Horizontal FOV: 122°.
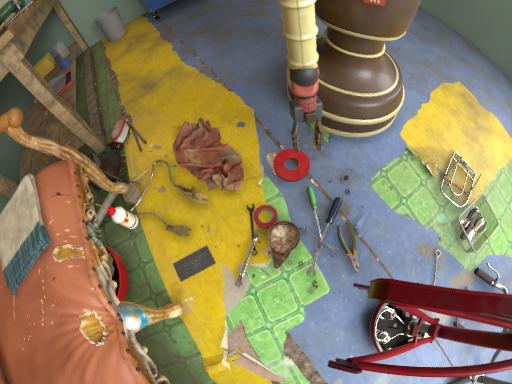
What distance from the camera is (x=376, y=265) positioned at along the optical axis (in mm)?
735

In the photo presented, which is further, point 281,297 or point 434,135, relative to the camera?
point 434,135

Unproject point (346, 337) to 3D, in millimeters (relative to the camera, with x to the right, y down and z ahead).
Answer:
(301, 484, 657)

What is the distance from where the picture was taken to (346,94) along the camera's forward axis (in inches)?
30.64

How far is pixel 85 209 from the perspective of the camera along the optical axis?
1.891ft

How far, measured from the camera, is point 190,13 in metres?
1.567

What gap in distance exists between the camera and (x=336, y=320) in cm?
68.5

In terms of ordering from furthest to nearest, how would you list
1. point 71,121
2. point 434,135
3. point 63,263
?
1. point 434,135
2. point 71,121
3. point 63,263

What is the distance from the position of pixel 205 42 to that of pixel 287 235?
1.310 metres

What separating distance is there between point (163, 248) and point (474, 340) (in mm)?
987

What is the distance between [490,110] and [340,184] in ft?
4.083

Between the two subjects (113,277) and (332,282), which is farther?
(113,277)

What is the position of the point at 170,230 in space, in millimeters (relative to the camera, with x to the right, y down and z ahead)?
(-318, 143, 846)

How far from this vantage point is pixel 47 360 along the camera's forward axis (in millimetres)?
320

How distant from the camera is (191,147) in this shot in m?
1.001

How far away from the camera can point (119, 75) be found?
1.333 meters

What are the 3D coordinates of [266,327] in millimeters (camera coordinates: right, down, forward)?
(35, 447, 704)

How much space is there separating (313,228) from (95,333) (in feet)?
2.388

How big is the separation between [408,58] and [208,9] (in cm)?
156.3

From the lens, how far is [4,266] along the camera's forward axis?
0.397 m

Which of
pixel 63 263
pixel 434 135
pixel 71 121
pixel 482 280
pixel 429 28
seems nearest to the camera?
pixel 63 263

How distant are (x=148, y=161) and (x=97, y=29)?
187.7cm

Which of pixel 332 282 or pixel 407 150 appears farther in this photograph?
pixel 407 150
